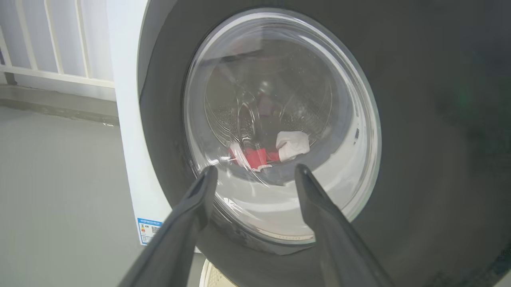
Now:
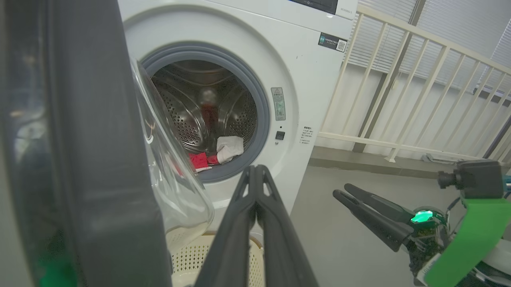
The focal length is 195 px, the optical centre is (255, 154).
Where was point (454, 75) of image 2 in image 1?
out of view
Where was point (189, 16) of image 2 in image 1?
out of view
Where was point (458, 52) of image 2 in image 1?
out of view
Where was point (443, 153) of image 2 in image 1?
out of view
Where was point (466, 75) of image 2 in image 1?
out of view
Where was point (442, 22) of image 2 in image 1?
out of view
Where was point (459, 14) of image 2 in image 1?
out of view
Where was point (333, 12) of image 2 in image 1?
out of view
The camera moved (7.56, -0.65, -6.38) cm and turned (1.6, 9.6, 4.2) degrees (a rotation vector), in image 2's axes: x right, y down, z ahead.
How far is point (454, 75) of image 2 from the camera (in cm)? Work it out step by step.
In image 1: out of view, so can't triangulate
Depth by eye: about 137.2 cm
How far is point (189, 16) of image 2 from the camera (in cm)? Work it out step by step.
In image 1: out of view, so can't triangulate
Depth by eye: about 35.9 cm
